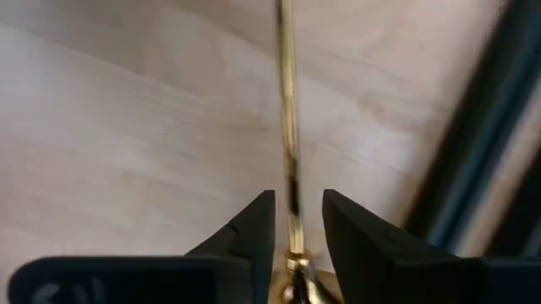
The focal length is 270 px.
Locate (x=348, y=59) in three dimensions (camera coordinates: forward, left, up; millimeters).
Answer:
(137, -39, 47)

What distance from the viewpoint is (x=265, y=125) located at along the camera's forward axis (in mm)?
138

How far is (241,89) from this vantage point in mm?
134

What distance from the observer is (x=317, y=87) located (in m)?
0.138

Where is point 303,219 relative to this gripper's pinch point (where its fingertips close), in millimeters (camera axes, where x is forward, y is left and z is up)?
(38, -7, -17)

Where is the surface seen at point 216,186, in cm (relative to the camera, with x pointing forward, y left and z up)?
(14.0, 2.8, -1.7)

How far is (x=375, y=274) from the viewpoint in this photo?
0.062 metres

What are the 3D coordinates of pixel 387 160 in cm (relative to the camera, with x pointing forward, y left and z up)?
(14.6, -6.2, -0.4)

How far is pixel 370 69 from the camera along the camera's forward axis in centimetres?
13.8

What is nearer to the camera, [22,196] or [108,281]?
[108,281]

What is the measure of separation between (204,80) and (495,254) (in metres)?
0.185

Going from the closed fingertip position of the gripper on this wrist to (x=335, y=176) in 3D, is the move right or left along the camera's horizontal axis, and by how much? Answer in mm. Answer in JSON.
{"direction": "right", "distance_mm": 23}

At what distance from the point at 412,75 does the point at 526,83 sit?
0.163 feet

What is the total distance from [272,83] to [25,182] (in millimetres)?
129

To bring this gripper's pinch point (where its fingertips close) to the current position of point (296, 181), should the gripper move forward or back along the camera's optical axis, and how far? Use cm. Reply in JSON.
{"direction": "forward", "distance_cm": 3.4}

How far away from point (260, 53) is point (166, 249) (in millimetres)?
111

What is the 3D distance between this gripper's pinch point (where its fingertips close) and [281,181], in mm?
34

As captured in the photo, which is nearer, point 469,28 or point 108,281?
point 108,281

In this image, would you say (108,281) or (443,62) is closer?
(108,281)

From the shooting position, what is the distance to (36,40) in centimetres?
12.2

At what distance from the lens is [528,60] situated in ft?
0.415

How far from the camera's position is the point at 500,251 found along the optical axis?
0.152m

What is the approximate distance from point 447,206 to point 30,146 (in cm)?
20.4

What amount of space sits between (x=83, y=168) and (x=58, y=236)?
3.8 cm

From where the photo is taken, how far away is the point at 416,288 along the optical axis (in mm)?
47
